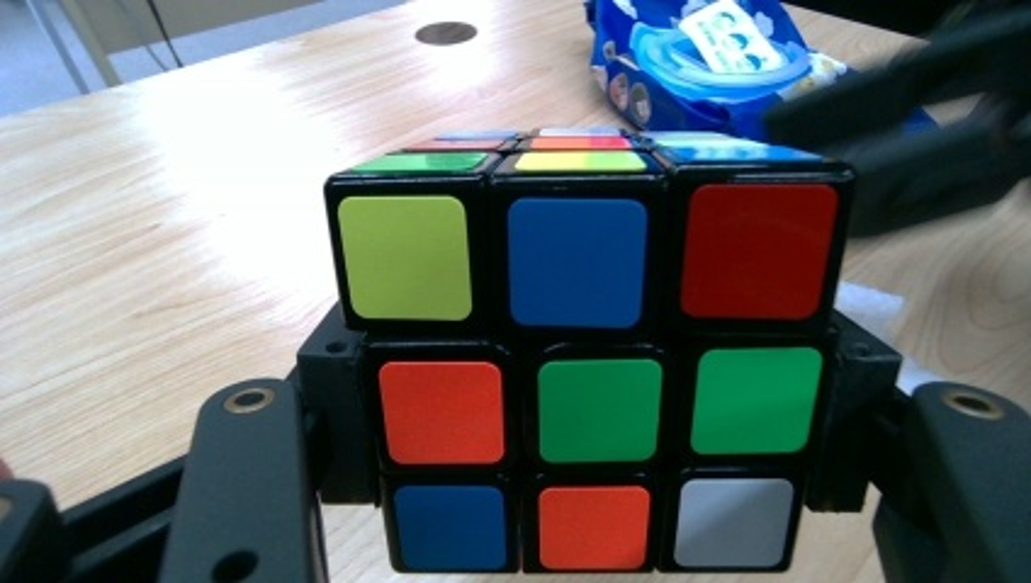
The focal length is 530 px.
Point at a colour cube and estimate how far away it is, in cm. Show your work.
Location: (589, 268)
Endpoints: (358, 351), (832, 351)
Size in the image = 832 - 358 = 474 px
Physical size: about 5.6 cm
Depth = focal length * physical size / size in the image = 530 * 5.6 / 474 = 6.3 cm
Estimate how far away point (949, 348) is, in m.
0.194
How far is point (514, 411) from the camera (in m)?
0.067
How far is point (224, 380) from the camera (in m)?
0.191
